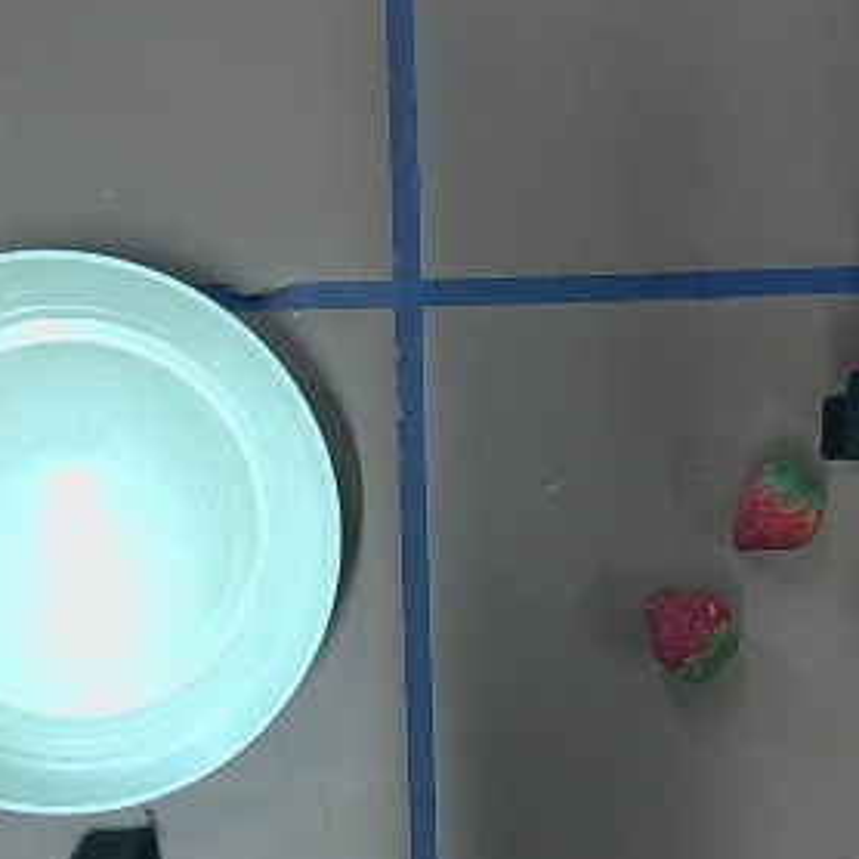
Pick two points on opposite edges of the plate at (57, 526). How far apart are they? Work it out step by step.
Physical size ≈ 19.5 cm
Edges: (52, 251), (52, 811)
Apparent size = 811 - 251 = 560 px
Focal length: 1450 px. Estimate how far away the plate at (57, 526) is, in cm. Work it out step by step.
Depth = focal length × physical size / apparent size = 1450 × 19.5 / 560 = 50.5 cm
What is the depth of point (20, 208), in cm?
51.3
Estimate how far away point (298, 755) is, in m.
0.540
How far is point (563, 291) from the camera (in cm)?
52.8
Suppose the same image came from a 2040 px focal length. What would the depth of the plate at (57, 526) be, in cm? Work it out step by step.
Depth = focal length × physical size / apparent size = 2040 × 19.5 / 560 = 71.0 cm
